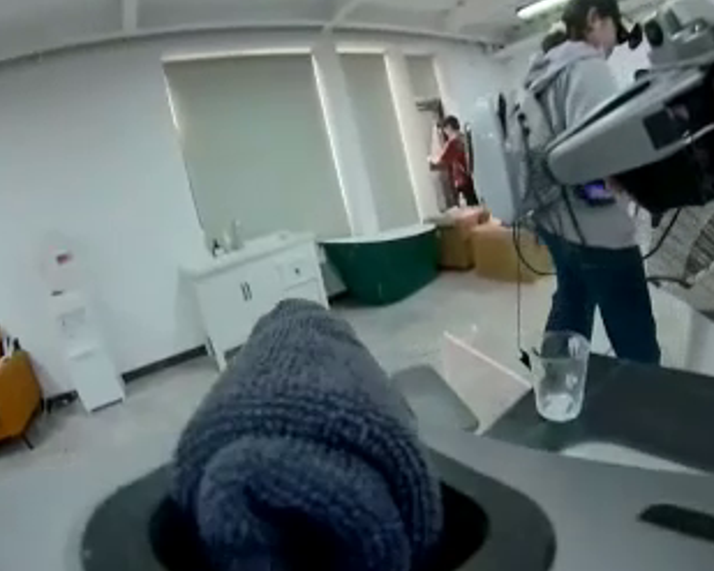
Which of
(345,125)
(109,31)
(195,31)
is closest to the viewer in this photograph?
(109,31)

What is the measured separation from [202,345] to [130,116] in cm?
200.6

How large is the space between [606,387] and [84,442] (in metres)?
2.496

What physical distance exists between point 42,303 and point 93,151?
1248 mm

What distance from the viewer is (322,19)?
9.000 ft

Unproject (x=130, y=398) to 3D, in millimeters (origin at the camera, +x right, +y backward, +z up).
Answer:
(-1615, -2187, -872)

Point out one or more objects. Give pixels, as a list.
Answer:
- dark cloth (310, 475)

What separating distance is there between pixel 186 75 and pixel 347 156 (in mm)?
1753

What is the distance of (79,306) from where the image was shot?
1.948 m

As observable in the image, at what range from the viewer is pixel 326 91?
320.6 centimetres

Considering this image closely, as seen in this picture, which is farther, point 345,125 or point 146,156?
point 345,125

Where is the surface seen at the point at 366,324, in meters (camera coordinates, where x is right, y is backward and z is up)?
(0.077, -2.836, -0.319)

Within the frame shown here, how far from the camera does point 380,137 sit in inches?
146.50

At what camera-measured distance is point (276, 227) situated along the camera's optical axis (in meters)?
3.120

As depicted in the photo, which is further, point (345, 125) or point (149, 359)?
point (345, 125)

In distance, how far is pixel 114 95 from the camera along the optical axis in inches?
82.16

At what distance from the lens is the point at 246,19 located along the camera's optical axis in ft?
7.720

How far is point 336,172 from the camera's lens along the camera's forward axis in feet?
11.301
